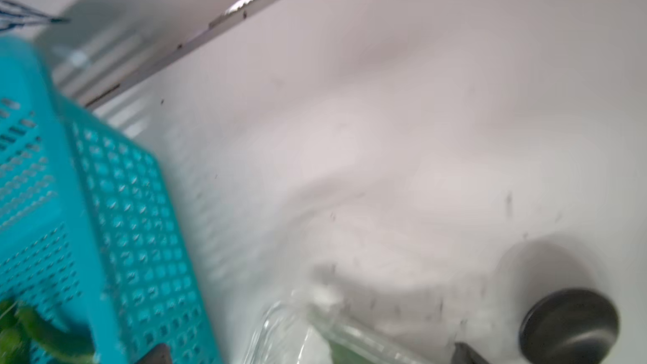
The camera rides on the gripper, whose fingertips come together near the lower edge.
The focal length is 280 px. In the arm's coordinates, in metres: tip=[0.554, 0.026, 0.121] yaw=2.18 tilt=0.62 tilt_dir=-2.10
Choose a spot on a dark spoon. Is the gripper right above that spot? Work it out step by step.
Dark spoon: at (568, 327)
Where the gripper would land: (356, 291)
Error right in the image ≈ 0.112 m
Error up in the image ≈ -0.007 m
Image right, in the arm's axes = (cos(yaw), sin(yaw)) = (cos(2.18), sin(2.18)) = (-0.572, 0.820)
Image up, in the arm's axes = (-sin(yaw), cos(yaw)) = (-0.820, -0.572)
Move = error right · image right + error up · image up = 0.112 · (-0.572, 0.820) + (-0.007) · (-0.820, -0.572) = (-0.058, 0.096) m
New position = tip + move = (0.554, 0.026) + (-0.058, 0.096) = (0.496, 0.122) m
Length of the move = √((-0.058)² + 0.096²) = 0.112 m
Lined up (within 0.02 m)? 0.112 ≥ 0.02, so no
